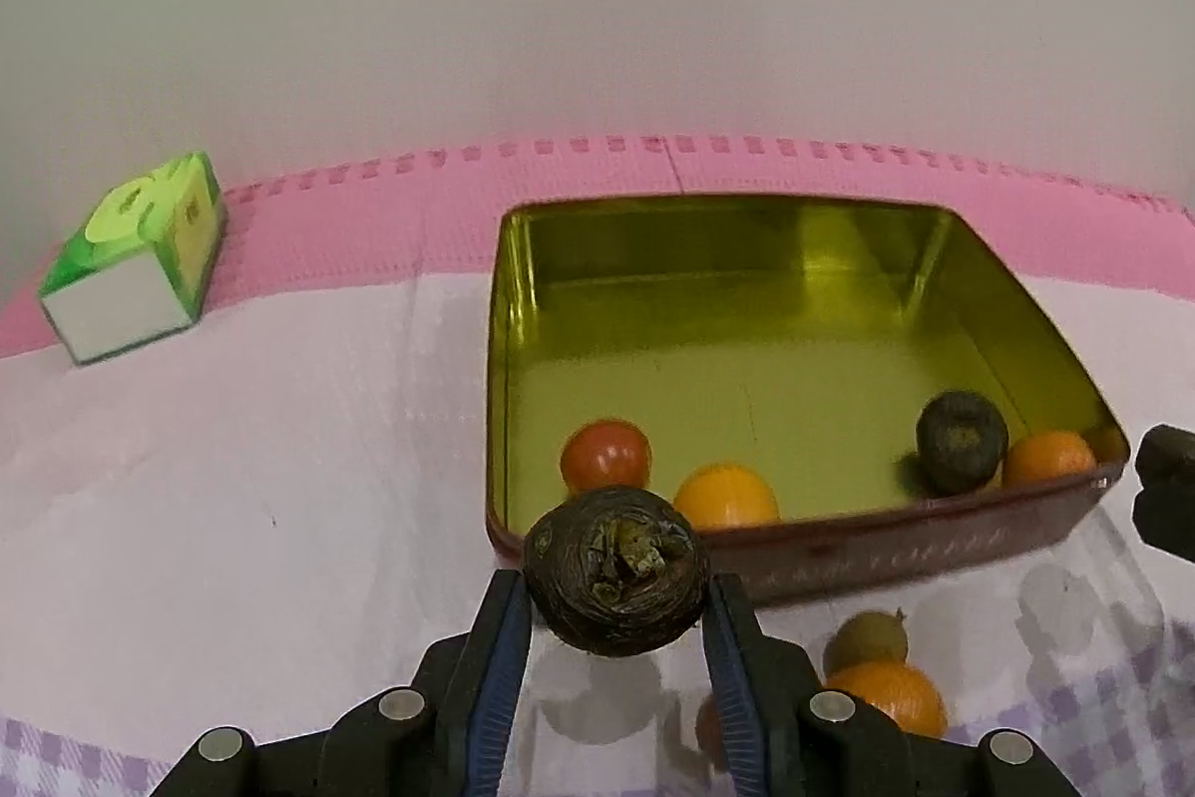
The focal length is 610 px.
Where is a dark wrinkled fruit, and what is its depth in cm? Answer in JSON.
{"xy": [612, 566], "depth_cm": 11.1}
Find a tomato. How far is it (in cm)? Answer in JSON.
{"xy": [607, 453], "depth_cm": 20.1}
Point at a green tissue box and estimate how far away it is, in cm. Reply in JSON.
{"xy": [131, 277], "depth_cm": 25.3}
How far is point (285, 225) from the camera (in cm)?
35.5
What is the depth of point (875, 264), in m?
0.304
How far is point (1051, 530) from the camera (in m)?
0.189
